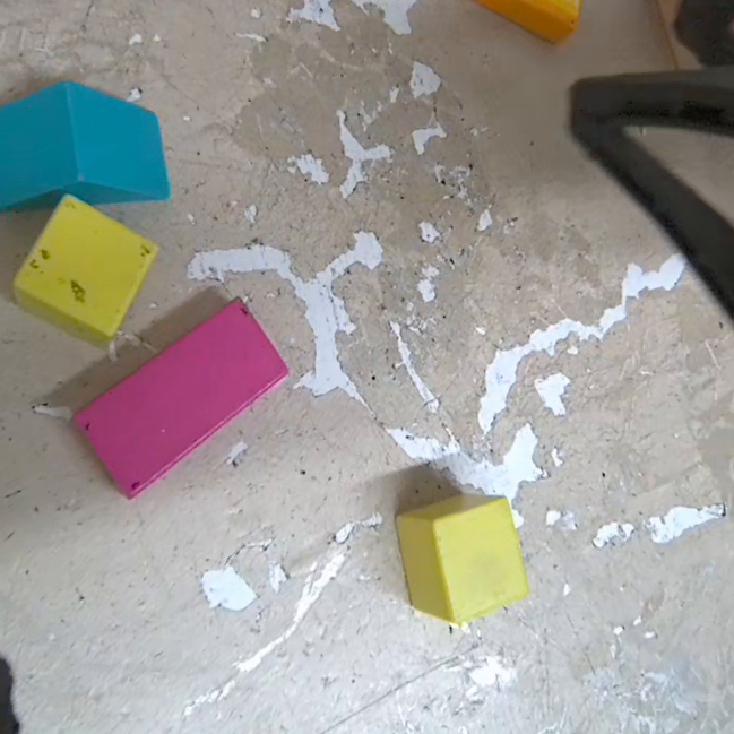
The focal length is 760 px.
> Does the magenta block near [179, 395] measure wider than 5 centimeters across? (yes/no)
No
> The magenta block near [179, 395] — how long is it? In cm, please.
6 centimeters
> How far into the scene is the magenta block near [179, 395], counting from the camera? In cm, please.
23 centimeters
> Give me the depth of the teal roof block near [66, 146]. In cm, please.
22 centimeters
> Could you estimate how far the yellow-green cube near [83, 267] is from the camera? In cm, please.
22 centimeters
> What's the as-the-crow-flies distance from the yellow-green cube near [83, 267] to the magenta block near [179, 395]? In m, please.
0.05 meters
